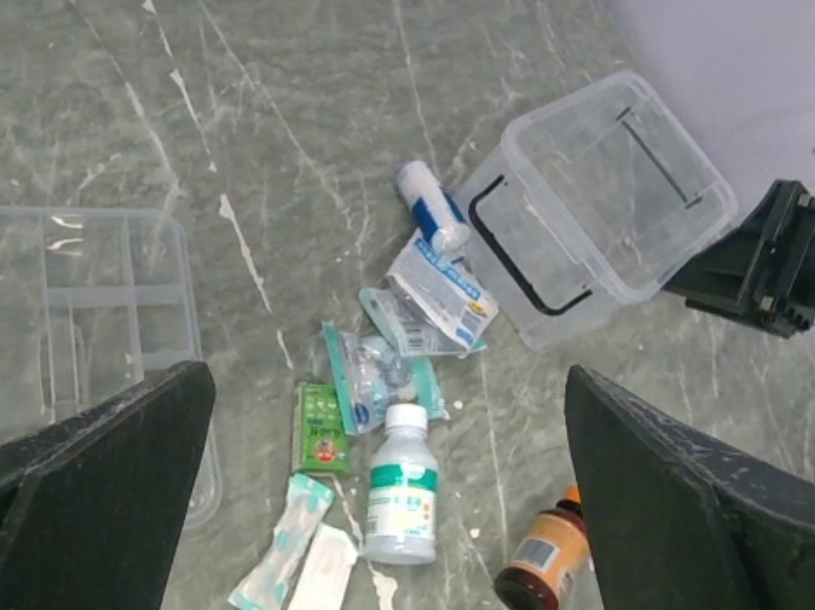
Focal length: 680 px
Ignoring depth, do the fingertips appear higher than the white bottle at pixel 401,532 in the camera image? Yes.
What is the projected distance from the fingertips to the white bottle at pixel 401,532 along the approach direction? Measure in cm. 7.6 centimetres.
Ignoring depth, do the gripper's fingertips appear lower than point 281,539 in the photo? No.
